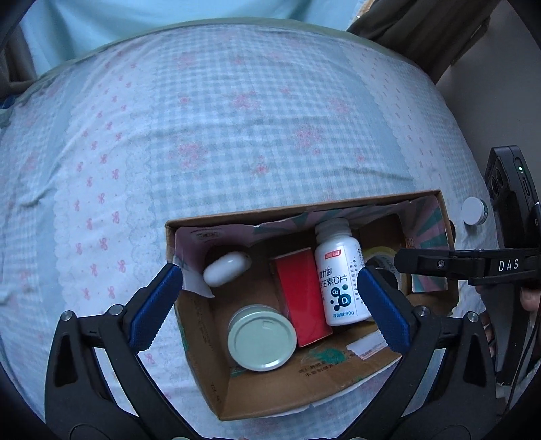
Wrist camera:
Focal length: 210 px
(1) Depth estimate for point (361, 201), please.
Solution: about 17.1cm
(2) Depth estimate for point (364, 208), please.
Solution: about 18.5cm
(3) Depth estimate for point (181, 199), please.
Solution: about 23.0cm
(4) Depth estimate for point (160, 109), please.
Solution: about 25.4cm
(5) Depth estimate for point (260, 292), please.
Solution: about 21.9cm
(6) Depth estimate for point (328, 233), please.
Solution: about 20.1cm
